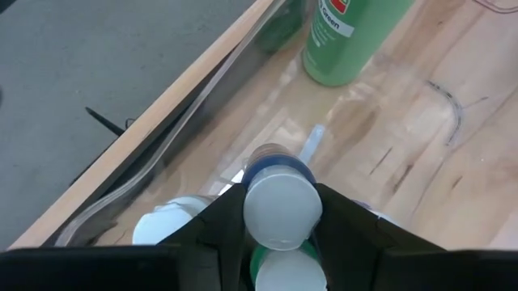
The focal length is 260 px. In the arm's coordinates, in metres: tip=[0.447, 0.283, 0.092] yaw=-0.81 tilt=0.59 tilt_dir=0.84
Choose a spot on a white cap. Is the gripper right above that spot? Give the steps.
White cap: pixel (281, 198)
Spot straight below the gripper: (284, 194)
Error right in the picture ~ -0.002 m
Error up in the picture ~ -0.002 m
Picture right, in the arm's axes = (cos(yaw), sin(yaw)) = (cos(-0.81), sin(-0.81)) = (0.689, -0.724)
Picture up, in the arm's axes = (-sin(yaw), cos(yaw)) = (0.724, 0.689)
Move = error right * picture right + error up * picture up = -0.002 * (0.689, -0.724) + (-0.002) * (0.724, 0.689) = (-0.003, 0.000) m
Goal = tip + move = (0.447, 0.283) + (-0.003, 0.000) = (0.444, 0.283) m
Length of the move = sqrt((-0.003)**2 + 0.000**2) = 0.003 m
Lined up (within 0.02 m)? 0.003 < 0.02, so yes
